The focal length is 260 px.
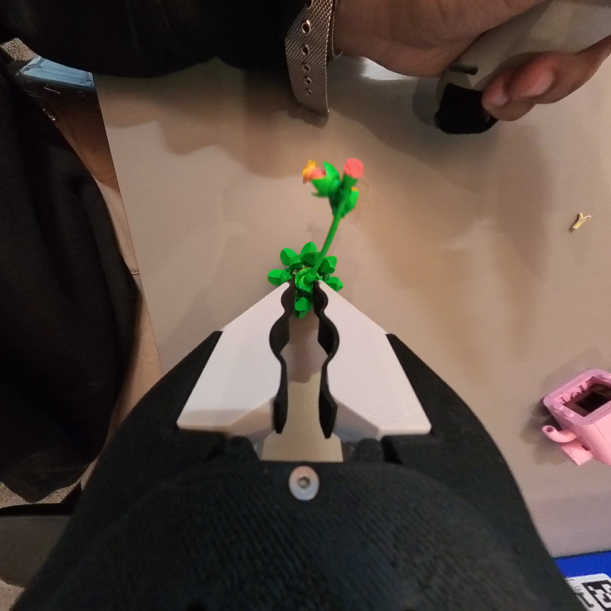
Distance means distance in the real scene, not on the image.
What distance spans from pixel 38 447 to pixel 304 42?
277 millimetres

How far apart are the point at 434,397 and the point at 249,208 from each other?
166 millimetres

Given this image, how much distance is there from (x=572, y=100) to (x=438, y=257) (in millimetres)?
127

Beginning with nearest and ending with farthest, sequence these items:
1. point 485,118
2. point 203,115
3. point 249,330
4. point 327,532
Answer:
1. point 327,532
2. point 249,330
3. point 485,118
4. point 203,115

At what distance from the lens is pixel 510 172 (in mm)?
177

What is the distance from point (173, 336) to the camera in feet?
0.665

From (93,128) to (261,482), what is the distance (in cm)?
29.5

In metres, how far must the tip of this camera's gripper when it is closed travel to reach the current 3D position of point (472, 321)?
0.139

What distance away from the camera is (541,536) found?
236 mm

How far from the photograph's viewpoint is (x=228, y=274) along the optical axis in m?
0.193

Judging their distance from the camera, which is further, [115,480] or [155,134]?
[155,134]

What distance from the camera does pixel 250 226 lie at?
0.186 m

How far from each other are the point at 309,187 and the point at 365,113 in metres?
0.059

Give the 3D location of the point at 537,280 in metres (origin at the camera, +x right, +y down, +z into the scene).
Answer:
(0.173, -0.018, 0.191)

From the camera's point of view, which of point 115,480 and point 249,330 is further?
point 249,330

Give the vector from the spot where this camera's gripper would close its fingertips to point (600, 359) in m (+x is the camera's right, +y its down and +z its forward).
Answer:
(0.232, 0.057, 0.050)

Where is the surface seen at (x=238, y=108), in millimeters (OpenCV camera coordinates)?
(-45, -131, 171)

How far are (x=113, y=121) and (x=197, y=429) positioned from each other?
21.7cm

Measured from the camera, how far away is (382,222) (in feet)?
0.607

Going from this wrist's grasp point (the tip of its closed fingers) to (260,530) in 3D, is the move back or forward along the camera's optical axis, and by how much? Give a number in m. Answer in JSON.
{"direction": "back", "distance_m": 0.109}

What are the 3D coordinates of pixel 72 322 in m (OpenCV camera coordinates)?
(-0.158, 0.012, 0.174)

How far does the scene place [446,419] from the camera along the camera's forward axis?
6.5 centimetres

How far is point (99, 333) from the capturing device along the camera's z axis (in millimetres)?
192

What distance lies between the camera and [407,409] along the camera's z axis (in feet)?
0.222

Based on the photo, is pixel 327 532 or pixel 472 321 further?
pixel 472 321

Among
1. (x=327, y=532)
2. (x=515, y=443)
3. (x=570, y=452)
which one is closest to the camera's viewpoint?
(x=327, y=532)

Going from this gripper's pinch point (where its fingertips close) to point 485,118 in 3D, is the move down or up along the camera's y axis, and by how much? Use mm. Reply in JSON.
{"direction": "up", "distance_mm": 84}
